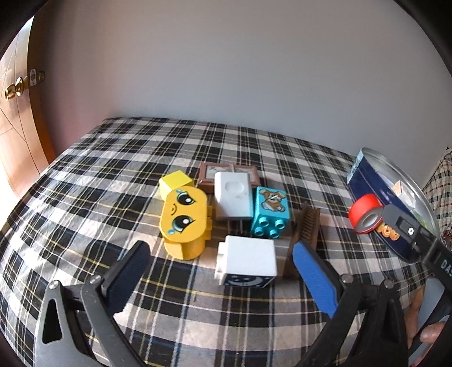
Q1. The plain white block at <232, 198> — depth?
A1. It's roughly 16.8 centimetres from the lens.

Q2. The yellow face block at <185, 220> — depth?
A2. It's roughly 13.6 centimetres from the lens.

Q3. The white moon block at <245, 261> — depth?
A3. It's roughly 11.5 centimetres from the lens.

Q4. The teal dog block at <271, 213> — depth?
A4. It's roughly 15.3 centimetres from the lens.

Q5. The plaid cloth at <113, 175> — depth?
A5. It's roughly 21.1 centimetres from the lens.

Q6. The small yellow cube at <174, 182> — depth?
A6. It's roughly 17.1 centimetres from the lens.

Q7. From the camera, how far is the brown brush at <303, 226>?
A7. Somewhere near 16.8 centimetres.

